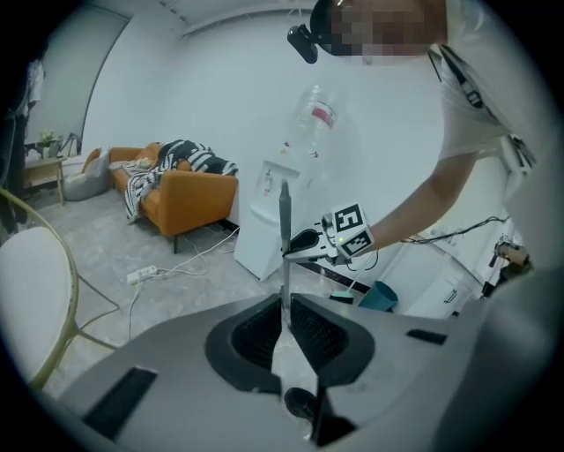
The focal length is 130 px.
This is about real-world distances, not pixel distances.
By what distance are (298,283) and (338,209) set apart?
91.3 cm

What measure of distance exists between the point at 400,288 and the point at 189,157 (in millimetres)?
2028

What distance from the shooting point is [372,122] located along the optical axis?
766mm

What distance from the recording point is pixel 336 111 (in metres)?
0.611

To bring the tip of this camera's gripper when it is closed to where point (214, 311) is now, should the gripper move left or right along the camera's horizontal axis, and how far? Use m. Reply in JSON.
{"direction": "left", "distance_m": 0.051}

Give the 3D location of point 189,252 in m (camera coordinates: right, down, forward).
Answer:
(-0.693, 0.190, 0.863)

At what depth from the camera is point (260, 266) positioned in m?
0.864

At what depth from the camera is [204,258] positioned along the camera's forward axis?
2.871ft

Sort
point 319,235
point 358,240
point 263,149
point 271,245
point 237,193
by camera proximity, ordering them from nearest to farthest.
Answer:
point 358,240 < point 319,235 < point 271,245 < point 263,149 < point 237,193

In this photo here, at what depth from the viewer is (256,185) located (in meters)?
0.804

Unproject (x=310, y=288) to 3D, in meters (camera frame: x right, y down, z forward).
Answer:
(0.226, 0.509, 1.026)

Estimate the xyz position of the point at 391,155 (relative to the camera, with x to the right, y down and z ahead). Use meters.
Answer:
(0.858, -0.560, 0.805)

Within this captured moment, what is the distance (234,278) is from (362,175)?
121.6cm

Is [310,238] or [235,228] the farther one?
[235,228]

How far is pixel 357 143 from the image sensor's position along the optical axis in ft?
2.793

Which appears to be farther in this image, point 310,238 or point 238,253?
point 238,253

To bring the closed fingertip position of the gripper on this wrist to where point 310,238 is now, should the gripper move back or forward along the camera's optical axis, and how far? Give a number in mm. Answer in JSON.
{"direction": "forward", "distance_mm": 208}

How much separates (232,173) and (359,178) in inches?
42.56

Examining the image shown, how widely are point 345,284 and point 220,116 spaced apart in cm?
208.4

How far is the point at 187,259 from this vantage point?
0.794 meters

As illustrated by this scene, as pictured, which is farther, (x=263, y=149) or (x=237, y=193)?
(x=237, y=193)

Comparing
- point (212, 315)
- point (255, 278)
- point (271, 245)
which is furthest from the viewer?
point (255, 278)

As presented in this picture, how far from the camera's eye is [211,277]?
2.505 ft

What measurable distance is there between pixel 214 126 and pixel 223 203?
815 millimetres

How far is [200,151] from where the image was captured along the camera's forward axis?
3.073 feet

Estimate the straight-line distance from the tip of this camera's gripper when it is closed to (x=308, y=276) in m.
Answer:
1.140

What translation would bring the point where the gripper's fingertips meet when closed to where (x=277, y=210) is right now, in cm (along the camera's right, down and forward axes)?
(-4.3, -14.6, 65.9)
